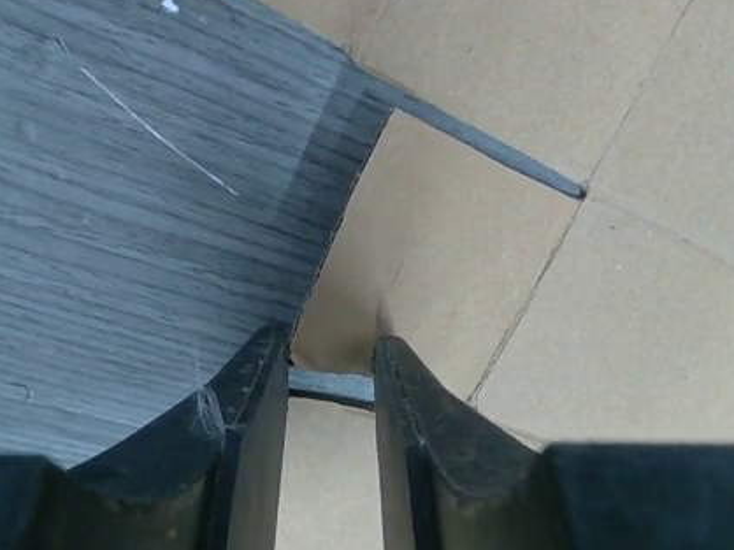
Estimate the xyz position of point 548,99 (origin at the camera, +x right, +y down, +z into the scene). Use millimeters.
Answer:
(39, -38, 149)

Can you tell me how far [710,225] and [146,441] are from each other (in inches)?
5.79

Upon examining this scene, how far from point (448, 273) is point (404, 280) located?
0.41 inches

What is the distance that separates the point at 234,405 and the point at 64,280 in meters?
0.056

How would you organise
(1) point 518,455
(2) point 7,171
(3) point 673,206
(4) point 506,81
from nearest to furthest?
(1) point 518,455
(2) point 7,171
(4) point 506,81
(3) point 673,206

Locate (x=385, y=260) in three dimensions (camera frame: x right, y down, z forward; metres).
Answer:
(0.004, -0.003, 0.152)

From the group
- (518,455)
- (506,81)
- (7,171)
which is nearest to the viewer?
(518,455)

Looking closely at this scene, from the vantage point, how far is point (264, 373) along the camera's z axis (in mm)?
114

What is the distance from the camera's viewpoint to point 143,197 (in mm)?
132

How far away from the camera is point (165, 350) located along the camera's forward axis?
14.4 cm

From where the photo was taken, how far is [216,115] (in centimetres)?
13.1

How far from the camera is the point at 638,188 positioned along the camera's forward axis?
163mm

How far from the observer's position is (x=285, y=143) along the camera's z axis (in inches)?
5.36

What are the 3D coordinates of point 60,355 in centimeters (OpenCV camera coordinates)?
(-6.3, 1.7, 13.8)

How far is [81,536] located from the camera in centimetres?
3.8

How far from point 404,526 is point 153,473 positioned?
0.028 metres

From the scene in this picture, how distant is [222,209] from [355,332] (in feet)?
0.136

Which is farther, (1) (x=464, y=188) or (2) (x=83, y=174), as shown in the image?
(1) (x=464, y=188)

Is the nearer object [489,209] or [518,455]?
[518,455]

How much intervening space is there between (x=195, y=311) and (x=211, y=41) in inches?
2.15

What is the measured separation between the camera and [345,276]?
0.493ft

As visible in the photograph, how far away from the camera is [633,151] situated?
159 mm
